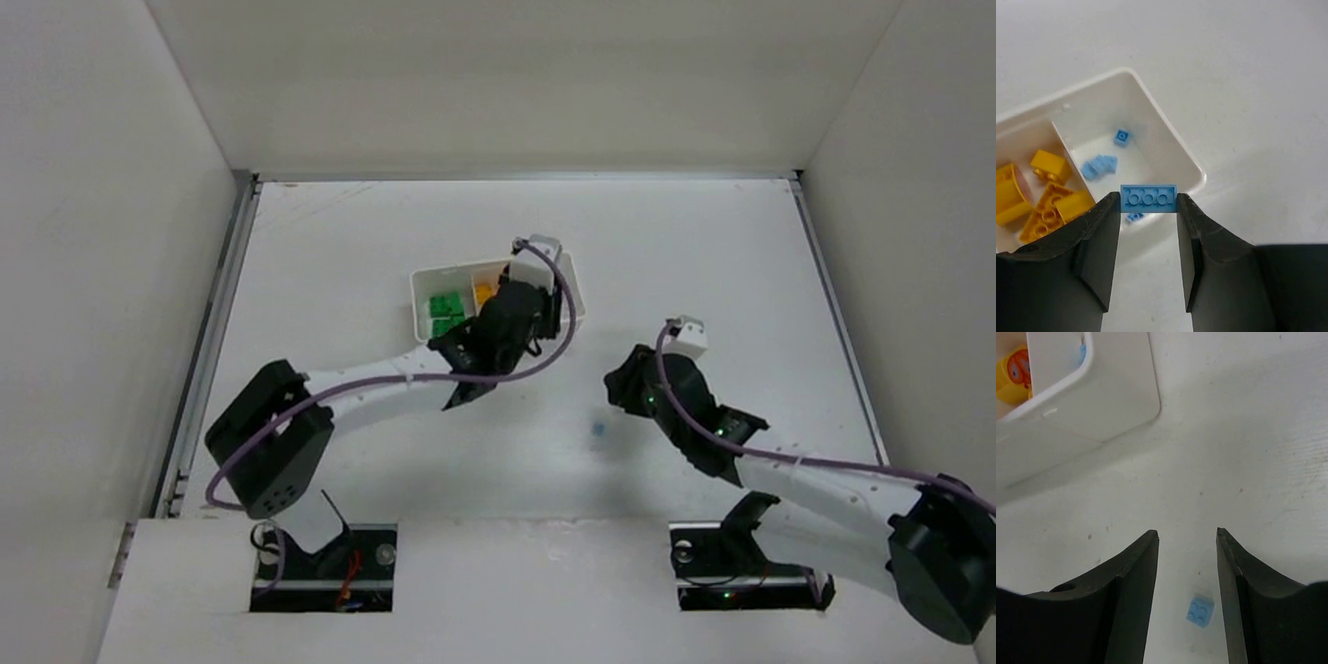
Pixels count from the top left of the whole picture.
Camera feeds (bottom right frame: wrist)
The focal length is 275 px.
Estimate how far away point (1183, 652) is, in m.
0.219
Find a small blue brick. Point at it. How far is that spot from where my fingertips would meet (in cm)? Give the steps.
Where the fingertips would meet: at (1186, 535), depth ≈ 14.9 cm
Small blue brick: at (1200, 611), depth ≈ 20.4 cm
Forward = object depth - fingertip depth = 20.4 - 14.9 = 5.5 cm
Right of the fingertips ≈ 0.8 cm
Down from the fingertips ≈ 6.4 cm
Distance = √(forward² + right² + down²) = √(5.5² + 0.8² + 6.4²) = 8.5 cm
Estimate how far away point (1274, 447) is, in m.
0.197
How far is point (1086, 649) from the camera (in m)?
0.060
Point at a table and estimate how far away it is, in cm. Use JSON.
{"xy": [1305, 436], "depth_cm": 18.8}
